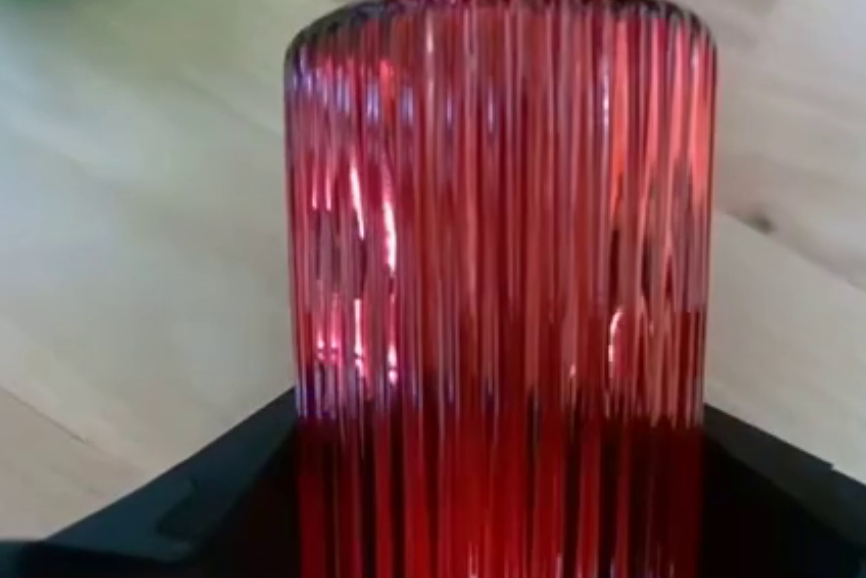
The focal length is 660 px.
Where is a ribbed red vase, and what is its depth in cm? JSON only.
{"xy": [501, 90], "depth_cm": 6.5}
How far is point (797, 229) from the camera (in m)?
0.100
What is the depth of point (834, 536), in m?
0.061
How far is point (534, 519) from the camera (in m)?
0.068
